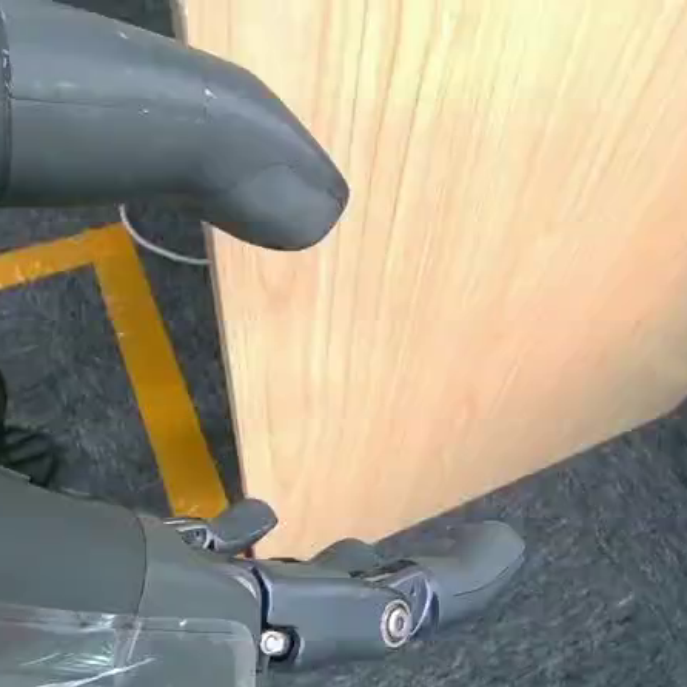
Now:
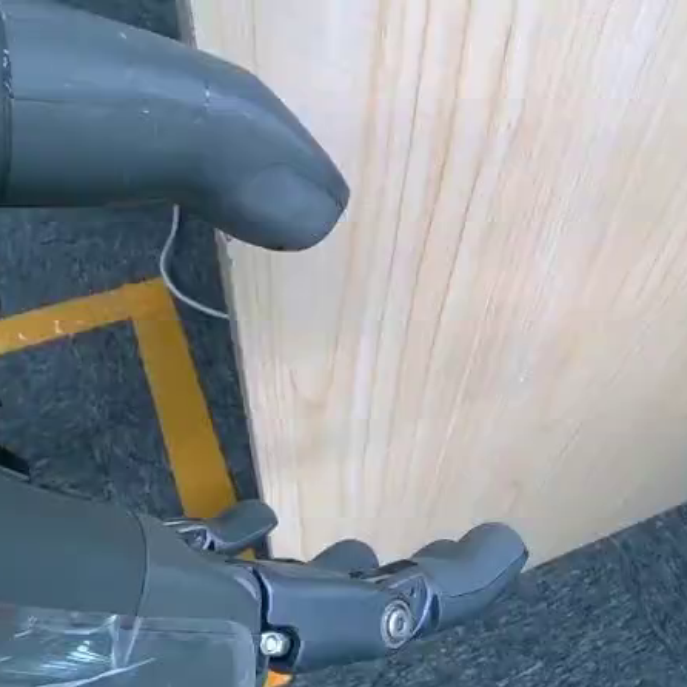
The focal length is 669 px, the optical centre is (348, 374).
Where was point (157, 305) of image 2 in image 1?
[119, 250]
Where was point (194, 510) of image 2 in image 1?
[163, 446]
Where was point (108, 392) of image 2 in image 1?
[72, 335]
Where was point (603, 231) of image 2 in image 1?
[540, 133]
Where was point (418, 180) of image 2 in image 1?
[371, 70]
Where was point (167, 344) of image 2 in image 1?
[129, 288]
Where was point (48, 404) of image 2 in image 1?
[12, 348]
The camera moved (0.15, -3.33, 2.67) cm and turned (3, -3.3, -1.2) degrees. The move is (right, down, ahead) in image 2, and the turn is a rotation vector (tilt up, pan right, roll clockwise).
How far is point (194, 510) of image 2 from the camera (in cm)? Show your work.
Same point in image 1: (163, 446)
Lens distortion: small
With the camera's turn undone = (163, 446) rotated by (-3, 3.3, 1.2) degrees = (201, 477)
Shift in y = 477 − 510 = -33 px
Pixels from centre = 477 − 374 = 103 px
Depth = (focal length × move down − pixels from centre × move ahead) / shift = (669 × (-3.33) − 103 × 2.67) / (-33) = (-2227.77 − 275.01) / (-33) = -2502.78 / (-33) = 75.8 cm
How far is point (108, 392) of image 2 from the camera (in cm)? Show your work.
Same point in image 1: (72, 335)
Lens distortion: small
With the camera's turn undone = (72, 335) rotated by (-3, 3.3, 1.2) degrees = (117, 365)
Shift in y = 365 − 392 = -27 px
Pixels from centre = 365 − 374 = -9 px
Depth = (focal length × move down − pixels from centre × move ahead) / shift = (669 × (-3.33) − (-9) × 2.67) / (-27) = (-2227.77 − (-24.03)) / (-27) = -2203.74 / (-27) = 81.6 cm
